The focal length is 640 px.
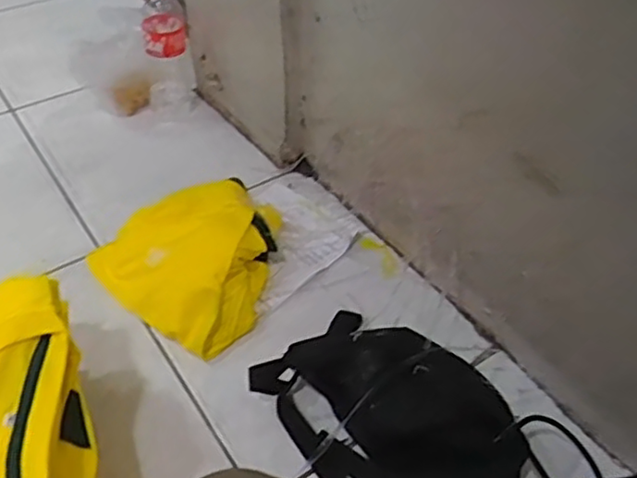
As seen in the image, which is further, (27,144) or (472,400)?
(27,144)

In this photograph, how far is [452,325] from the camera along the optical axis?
791 millimetres

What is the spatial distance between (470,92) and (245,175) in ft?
1.49

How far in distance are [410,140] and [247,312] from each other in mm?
279

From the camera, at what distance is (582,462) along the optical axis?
0.66m

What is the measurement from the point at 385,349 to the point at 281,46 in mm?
432

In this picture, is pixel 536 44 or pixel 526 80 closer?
pixel 536 44

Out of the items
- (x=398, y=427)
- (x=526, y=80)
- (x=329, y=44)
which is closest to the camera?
(x=526, y=80)

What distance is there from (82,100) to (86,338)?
0.51 metres

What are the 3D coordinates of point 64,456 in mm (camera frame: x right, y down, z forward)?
(-215, 183, 540)

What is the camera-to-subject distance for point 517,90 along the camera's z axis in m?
0.57

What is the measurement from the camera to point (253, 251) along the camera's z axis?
79.1cm

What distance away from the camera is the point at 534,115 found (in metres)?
0.57

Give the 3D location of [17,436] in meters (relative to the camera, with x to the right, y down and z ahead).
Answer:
(-0.237, 0.156, 0.501)

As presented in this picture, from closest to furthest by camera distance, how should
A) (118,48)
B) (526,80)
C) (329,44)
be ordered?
(526,80)
(329,44)
(118,48)

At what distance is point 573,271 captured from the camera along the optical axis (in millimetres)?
650

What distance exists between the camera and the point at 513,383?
72.9 centimetres

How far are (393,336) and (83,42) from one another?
0.71 m

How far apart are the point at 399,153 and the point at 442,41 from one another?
207 millimetres

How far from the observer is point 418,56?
0.65 m

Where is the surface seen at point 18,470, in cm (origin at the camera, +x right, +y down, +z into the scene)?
(-22.6, 17.3, 47.9)

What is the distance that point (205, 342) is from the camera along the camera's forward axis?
2.398 feet
